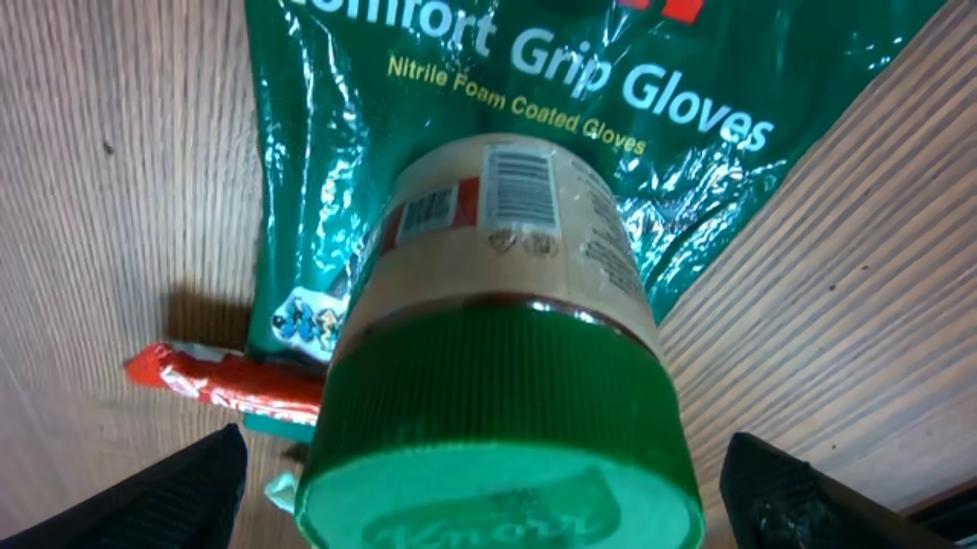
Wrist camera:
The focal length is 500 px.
With respect to the fingers, the glossy green glove packet seen at (690,90) is located on the right.
The green-lidded jar seen at (499,441) lies at roughly 0.063 meters from the camera.
On the wrist cam picture, the green-lidded jar seen at (499,441) is away from where the fingers aim, vertically, by 0.025 meters up.
Going by the hand-eye camera, the hand must shift toward the glossy green glove packet seen at (690,90) up.
Looking down the gripper's axis, the fingertips are behind the glossy green glove packet seen at (690,90) by 0.047 meters.
